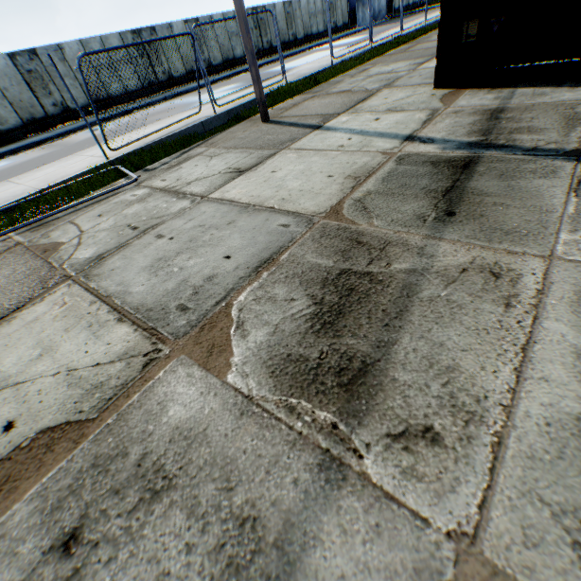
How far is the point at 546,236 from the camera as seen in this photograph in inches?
91.7

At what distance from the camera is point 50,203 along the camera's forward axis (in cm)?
596

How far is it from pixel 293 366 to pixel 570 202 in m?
2.77

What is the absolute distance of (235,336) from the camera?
221 cm

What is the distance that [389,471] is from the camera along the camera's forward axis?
138 centimetres

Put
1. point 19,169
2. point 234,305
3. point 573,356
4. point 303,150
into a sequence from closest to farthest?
point 573,356, point 234,305, point 303,150, point 19,169

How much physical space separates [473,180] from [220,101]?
11.5 m

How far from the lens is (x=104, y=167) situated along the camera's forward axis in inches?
276

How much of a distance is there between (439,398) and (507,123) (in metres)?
4.49

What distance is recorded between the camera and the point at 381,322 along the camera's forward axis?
6.66 ft

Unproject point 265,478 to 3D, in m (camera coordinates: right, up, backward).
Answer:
(-0.12, -0.91, -1.46)

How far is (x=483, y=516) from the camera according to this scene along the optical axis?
3.94 feet

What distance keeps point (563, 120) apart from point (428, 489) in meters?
4.95

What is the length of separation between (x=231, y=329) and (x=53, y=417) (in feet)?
4.15

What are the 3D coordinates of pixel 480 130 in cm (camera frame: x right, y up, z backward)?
(265, 224, -421)

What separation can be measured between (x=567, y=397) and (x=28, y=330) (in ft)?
13.0

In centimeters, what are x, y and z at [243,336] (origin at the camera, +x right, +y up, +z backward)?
(-34, -33, -219)

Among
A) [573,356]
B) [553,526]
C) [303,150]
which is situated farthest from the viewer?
[303,150]

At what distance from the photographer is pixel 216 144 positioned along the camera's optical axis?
22.0ft

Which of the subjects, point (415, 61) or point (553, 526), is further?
point (415, 61)

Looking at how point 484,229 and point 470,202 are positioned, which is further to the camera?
point 470,202

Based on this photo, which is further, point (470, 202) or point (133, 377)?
point (470, 202)

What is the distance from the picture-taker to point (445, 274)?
2.24m
